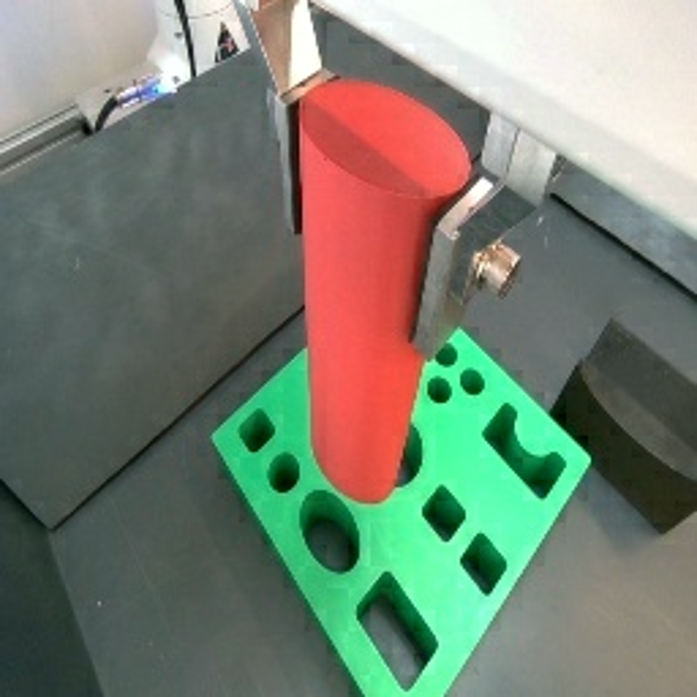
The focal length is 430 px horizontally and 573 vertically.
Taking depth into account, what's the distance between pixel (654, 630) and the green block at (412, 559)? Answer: approx. 8.1 inches
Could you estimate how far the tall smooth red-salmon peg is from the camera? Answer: approx. 5.6 inches
